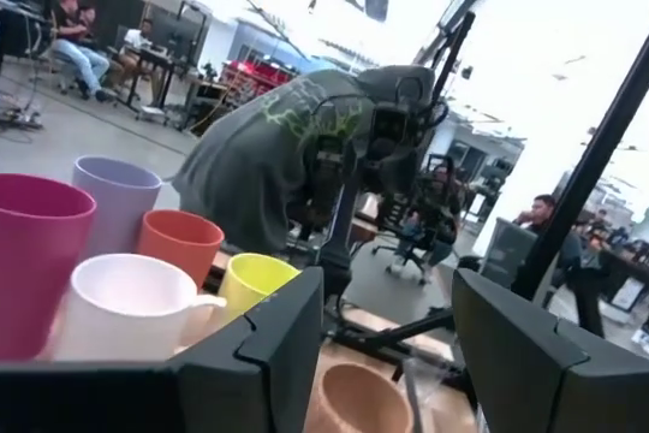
Q: If you cut the picture in two and binned the half without the lavender plastic tumbler near (105,185), which half, left or right, did you bin?
A: Right.
Q: Moving sideways at a steady speed, the orange tumbler near (171,242) would exit the picture slowest by heading which way, left or right?
A: Right.
Q: If this photo is mirrored horizontally, which side of the lavender plastic tumbler near (105,185) will the yellow ceramic mug near (258,272) be on, left or right?
A: Left.
